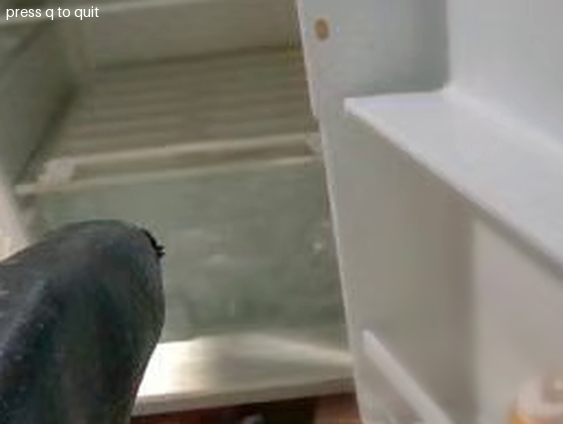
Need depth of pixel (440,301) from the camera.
Its depth is about 29.3 in.
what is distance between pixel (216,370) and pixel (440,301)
Estimated: 11.5 in.
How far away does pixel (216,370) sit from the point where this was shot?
I'd estimate 36.9 in.
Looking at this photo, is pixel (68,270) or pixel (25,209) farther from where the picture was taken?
It would be pixel (25,209).
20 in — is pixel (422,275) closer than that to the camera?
No.
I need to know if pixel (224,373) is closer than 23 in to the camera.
No.
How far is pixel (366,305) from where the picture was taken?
29.1 in, roughly.
